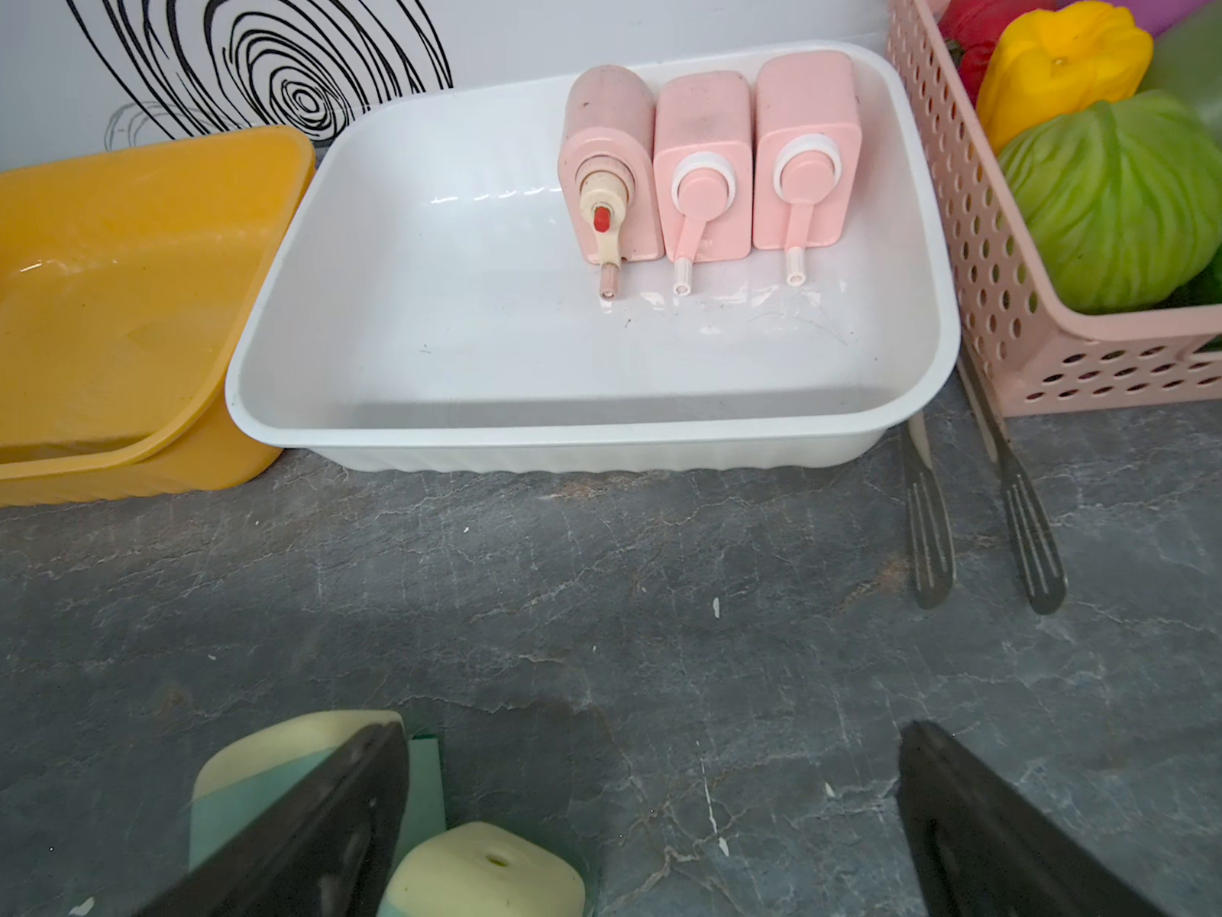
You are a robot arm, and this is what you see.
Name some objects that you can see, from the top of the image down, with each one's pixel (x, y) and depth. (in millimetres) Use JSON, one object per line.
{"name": "yellow bell pepper", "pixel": [1045, 66], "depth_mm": 255}
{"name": "pink bottle", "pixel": [809, 128], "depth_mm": 261}
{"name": "pink bottle", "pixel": [703, 158], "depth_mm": 269}
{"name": "pink bottle", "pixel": [605, 173], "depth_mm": 278}
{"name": "white plastic tray", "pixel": [430, 300], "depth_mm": 359}
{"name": "metal tongs", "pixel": [1042, 573], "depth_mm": 233}
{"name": "green and cream object", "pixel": [244, 779], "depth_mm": 173}

